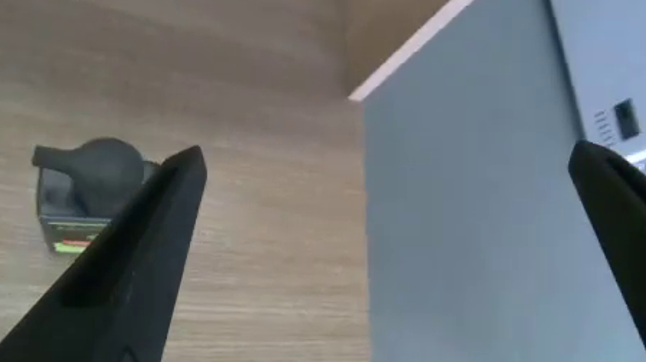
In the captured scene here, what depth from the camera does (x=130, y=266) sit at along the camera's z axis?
82 millimetres

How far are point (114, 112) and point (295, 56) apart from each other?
7.25 inches

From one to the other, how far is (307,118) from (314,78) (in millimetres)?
48

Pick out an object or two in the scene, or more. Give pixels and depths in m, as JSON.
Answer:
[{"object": "black bottle", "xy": [85, 191], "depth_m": 0.242}]

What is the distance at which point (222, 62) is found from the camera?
0.44 meters

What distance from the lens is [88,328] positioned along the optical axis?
71 mm

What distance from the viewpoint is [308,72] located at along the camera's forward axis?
18.93 inches

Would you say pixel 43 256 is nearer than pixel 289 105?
Yes

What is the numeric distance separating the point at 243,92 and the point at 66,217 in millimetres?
223

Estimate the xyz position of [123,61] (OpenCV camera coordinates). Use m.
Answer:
(-0.163, -0.098, 0.394)

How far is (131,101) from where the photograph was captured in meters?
0.39

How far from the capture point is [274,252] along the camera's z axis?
1.315ft

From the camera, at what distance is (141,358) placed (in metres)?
0.09

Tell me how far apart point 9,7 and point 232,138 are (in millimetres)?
189

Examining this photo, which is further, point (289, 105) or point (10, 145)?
point (289, 105)

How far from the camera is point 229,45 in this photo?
44.7 cm

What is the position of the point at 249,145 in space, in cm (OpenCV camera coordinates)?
(-6.4, -3.1, 42.3)
